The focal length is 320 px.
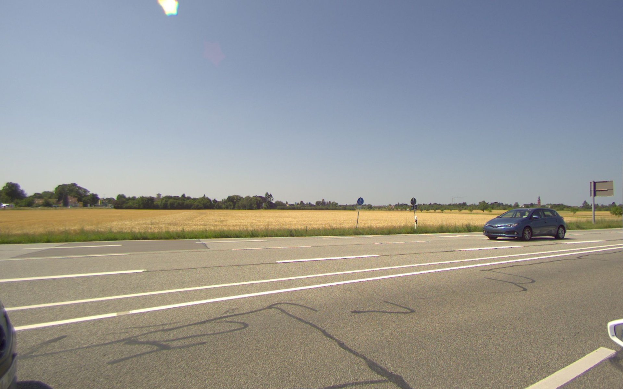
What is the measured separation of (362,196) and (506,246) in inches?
591

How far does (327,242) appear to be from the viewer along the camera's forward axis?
12.8 m

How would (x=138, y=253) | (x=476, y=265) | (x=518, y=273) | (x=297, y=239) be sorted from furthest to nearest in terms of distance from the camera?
1. (x=297, y=239)
2. (x=138, y=253)
3. (x=476, y=265)
4. (x=518, y=273)

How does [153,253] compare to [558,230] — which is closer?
[153,253]

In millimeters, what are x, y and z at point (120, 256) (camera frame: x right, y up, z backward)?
(-5242, -1549, -8657)

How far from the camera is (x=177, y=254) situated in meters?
9.09

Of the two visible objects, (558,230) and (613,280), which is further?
(558,230)

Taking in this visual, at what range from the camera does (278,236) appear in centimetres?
1629

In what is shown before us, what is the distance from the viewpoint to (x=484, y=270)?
23.2ft

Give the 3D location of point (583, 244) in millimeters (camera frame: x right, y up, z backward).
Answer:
(9850, -1677, -11659)

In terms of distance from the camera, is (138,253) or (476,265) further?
(138,253)

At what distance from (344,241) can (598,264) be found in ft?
24.9

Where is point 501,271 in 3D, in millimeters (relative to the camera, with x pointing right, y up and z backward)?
(4094, -1569, -6991)

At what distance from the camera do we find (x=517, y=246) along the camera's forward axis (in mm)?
11025

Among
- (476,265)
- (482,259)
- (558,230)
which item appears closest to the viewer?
(476,265)

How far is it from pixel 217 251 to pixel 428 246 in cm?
706

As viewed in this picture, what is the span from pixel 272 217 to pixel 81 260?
4435 cm

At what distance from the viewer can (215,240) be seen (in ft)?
45.6

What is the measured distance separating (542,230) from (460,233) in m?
3.98

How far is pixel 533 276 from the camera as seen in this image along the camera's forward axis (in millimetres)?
6455

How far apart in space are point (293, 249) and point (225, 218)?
3829 cm

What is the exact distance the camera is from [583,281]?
620cm

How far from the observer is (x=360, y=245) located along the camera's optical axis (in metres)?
11.5
